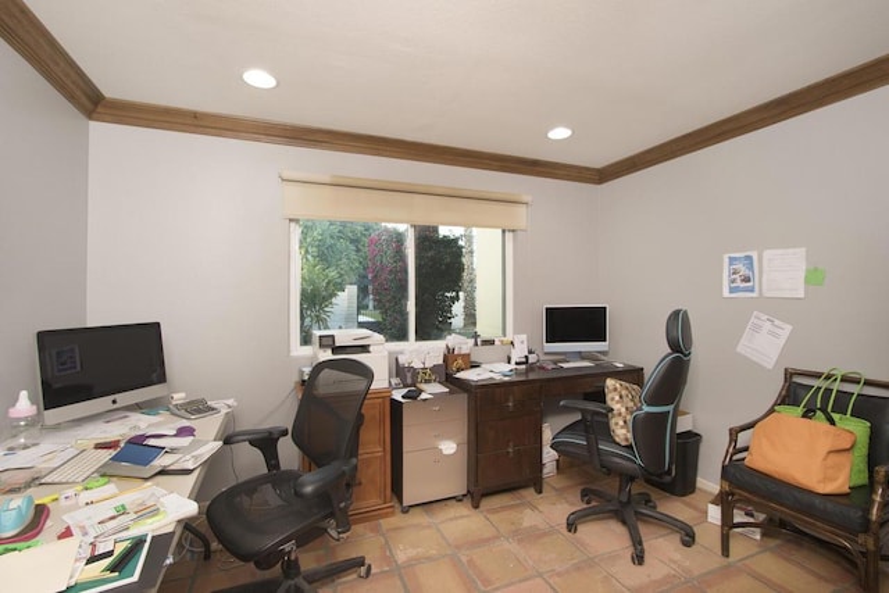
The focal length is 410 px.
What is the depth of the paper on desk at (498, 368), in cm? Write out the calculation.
Edges: (482, 365), (514, 370)
True size ≈ 25.0 cm
Size in the image = √((514 − 482)² + (370 − 365)²) = 32 px
Distance = focal length × true size ÷ size in the image = 410 × 25.0 ÷ 32 = 320.3 cm
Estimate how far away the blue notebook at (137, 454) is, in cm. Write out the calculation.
Edges: (109, 459), (165, 449)
True size ≈ 21.3 cm
Size in the image = √((165 − 109)² + (459 − 449)²) = 57 px
Distance = focal length × true size ÷ size in the image = 410 × 21.3 ÷ 57 = 153.2 cm
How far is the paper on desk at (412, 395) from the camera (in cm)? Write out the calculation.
Edges: (390, 397), (430, 393)
True size ≈ 26.2 cm
Size in the image = √((430 − 390)² + (397 − 393)²) = 40 px
Distance = focal length × true size ÷ size in the image = 410 × 26.2 ÷ 40 = 268.6 cm
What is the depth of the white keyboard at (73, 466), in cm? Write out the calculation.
Edges: (39, 483), (113, 452)
True size ≈ 28.7 cm
Size in the image = √((113 − 39)² + (483 − 452)²) = 80 px
Distance = focal length × true size ÷ size in the image = 410 × 28.7 ÷ 80 = 147.1 cm
